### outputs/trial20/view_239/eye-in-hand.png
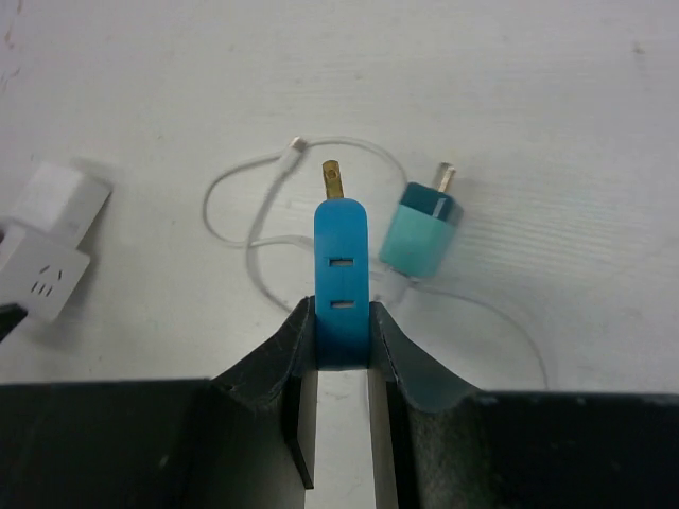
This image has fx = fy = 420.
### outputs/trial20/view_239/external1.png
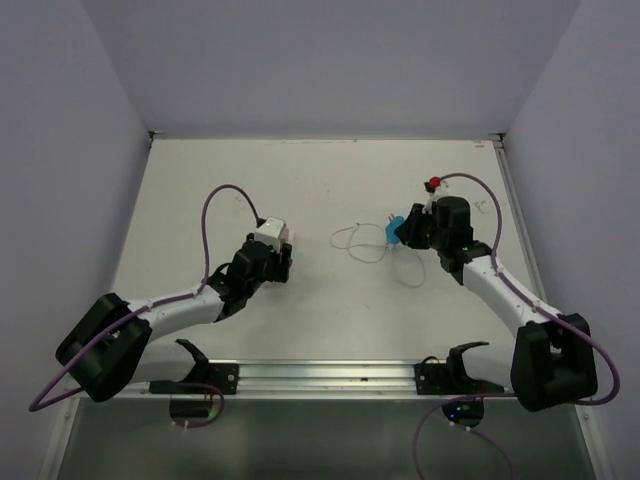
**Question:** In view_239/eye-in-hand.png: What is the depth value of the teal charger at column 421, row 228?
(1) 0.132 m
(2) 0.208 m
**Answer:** 2

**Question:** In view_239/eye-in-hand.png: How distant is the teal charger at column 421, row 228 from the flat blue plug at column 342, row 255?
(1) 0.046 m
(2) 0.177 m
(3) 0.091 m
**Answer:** 3

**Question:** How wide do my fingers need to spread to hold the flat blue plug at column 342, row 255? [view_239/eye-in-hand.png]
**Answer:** 0.016 m

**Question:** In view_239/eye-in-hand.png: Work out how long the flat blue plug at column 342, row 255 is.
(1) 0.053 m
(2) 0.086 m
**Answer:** 1

